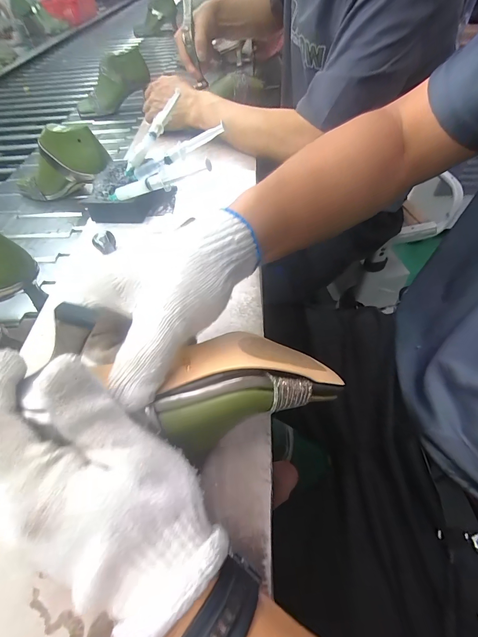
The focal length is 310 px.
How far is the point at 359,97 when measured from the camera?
46.7 centimetres

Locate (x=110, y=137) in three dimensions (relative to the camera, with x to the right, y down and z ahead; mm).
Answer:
(-344, -485, 829)

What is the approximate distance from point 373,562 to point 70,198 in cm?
74.8

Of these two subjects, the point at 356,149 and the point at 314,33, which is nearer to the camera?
the point at 356,149

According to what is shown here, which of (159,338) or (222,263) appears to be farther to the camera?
(222,263)

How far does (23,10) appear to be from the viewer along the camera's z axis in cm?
161.9

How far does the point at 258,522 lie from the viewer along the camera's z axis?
0.716ft

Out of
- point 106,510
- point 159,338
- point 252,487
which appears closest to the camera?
point 106,510

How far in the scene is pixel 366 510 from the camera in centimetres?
36.1

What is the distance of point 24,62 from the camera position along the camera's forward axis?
137.2cm

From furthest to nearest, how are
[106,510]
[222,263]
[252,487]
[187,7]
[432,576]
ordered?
1. [187,7]
2. [432,576]
3. [252,487]
4. [222,263]
5. [106,510]

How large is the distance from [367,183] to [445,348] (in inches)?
6.96

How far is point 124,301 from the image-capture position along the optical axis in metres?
0.197

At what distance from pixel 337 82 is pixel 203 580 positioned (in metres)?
0.592

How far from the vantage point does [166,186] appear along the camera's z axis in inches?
15.77

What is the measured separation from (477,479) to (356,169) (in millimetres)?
286

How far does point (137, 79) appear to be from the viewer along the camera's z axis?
89.7 centimetres

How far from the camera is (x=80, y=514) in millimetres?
135

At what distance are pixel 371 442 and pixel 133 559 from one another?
0.317 metres

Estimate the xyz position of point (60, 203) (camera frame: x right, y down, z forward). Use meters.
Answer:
(-0.349, -0.226, 0.607)

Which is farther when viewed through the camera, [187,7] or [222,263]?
[187,7]

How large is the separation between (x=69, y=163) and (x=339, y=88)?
0.455 metres

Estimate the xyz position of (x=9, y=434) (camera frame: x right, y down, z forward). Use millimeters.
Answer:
(-110, 56, 148)
